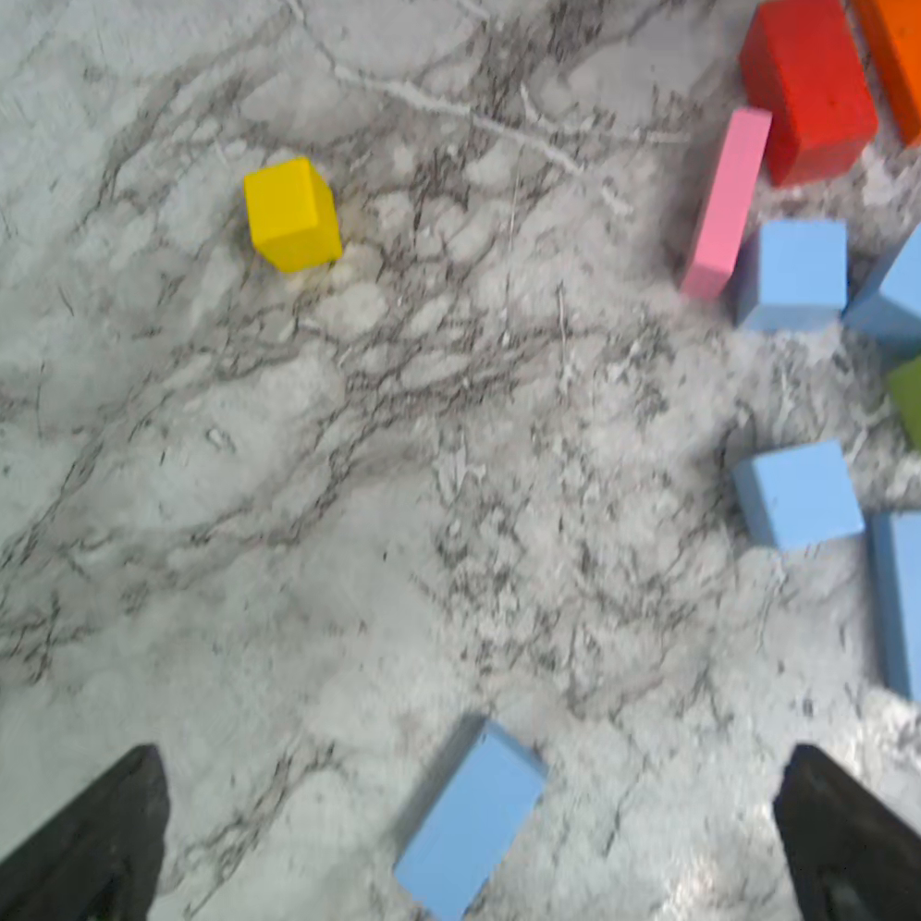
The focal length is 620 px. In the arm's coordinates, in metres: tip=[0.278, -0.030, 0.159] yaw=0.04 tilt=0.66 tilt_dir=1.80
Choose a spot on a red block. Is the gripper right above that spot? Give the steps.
Red block: at (796, 59)
Spot straight below the gripper: (518, 633)
Offset right in the picture ≈ 0.108 m
Offset up in the picture ≈ 0.195 m
Picture right, in the arm's axes = (cos(yaw), sin(yaw)) = (cos(0.04), sin(0.04)) = (0.999, 0.040)
Picture up, in the arm's axes = (-sin(yaw), cos(yaw)) = (-0.040, 0.999)
Move = offset right · picture right + offset up · picture up = 0.108 · (0.999, 0.040) + 0.195 · (-0.040, 0.999) = (0.100, 0.199) m
Target = tip + move = (0.278, -0.030) + (0.100, 0.199) = (0.378, 0.169) m
Length of the move = √(0.100² + 0.199²) = 0.223 m
Lined up (within 0.02 m)? 0.223 ≥ 0.02, so no
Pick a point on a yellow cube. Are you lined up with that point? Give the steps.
Yellow cube: at (290, 210)
Spot straight below the gripper: (518, 633)
Offset right in the picture ≈ -0.086 m
Offset up in the picture ≈ 0.156 m
Picture right, in the arm's axes = (cos(yaw), sin(yaw)) = (cos(0.04), sin(0.04)) = (0.999, 0.040)
Picture up, in the arm's axes = (-sin(yaw), cos(yaw)) = (-0.040, 0.999)
Move = offset right · picture right + offset up · picture up = -0.086 · (0.999, 0.040) + 0.156 · (-0.040, 0.999) = (-0.092, 0.152) m
Target = tip + move = (0.278, -0.030) + (-0.092, 0.152) = (0.186, 0.122) m
Length of the move = √((-0.092)² + 0.152²) = 0.178 m
Lined up (within 0.02 m)? 0.178 ≥ 0.02, so no
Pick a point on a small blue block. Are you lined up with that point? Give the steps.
Small blue block: at (463, 838)
Spot straight below the gripper: (518, 633)
Offset right in the picture ≈ -0.021 m
Offset up in the picture ≈ -0.064 m
Picture right, in the arm's axes = (cos(yaw), sin(yaw)) = (cos(0.04), sin(0.04)) = (0.999, 0.040)
Picture up, in the arm's axes = (-sin(yaw), cos(yaw)) = (-0.040, 0.999)
Move = offset right · picture right + offset up · picture up = -0.021 · (0.999, 0.040) + (-0.064) · (-0.040, 0.999) = (-0.018, -0.065) m
Target = tip + move = (0.278, -0.030) + (-0.018, -0.065) = (0.260, -0.095) m
Length of the move = √((-0.018)² + (-0.065)²) = 0.067 m
Lined up (within 0.02 m)? 0.067 ≥ 0.02, so no
